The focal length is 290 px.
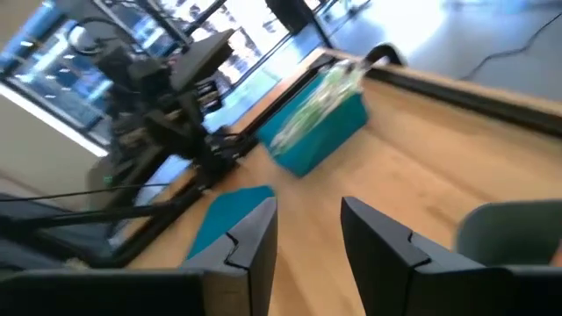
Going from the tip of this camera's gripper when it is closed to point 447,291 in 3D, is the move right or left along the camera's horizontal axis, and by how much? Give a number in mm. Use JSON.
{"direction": "right", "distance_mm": 16}

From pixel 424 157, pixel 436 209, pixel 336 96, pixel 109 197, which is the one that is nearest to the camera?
pixel 436 209

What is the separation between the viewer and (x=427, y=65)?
72.73 inches

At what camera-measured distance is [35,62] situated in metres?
2.739

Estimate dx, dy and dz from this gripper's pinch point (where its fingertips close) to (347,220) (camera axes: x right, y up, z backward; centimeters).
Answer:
(1.0, -0.2, 1.4)

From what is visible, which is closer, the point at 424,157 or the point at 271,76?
the point at 424,157

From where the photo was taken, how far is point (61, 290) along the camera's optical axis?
0.035 meters

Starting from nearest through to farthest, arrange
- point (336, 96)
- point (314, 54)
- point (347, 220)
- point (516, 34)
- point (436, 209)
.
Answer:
point (347, 220) → point (436, 209) → point (336, 96) → point (314, 54) → point (516, 34)

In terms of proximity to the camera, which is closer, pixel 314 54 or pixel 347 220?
pixel 347 220

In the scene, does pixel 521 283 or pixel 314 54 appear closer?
pixel 521 283

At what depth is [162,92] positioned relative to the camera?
45.4 centimetres

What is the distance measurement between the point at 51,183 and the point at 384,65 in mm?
3722

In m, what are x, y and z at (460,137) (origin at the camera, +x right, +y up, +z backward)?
(0.221, 0.027, -0.361)

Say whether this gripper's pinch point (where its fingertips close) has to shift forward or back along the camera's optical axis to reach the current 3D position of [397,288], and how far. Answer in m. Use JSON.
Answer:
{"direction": "back", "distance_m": 0.046}

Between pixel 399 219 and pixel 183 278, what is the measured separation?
1.134ft

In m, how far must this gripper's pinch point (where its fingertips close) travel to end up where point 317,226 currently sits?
0.313

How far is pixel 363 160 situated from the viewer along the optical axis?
437mm

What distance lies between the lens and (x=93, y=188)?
0.993 metres

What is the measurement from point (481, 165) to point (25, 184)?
3.950 m

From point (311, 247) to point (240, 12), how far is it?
11.248 feet

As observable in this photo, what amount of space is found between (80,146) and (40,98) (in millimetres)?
575

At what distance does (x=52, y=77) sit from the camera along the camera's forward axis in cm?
284.3

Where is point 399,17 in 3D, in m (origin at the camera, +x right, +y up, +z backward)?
(0.966, 1.202, -2.423)

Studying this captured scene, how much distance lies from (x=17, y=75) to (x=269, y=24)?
2.612m

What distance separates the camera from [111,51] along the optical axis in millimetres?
437

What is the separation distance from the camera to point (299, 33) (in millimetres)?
3394

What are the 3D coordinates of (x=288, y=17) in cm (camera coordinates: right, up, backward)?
(1.6, 162.2, -326.0)
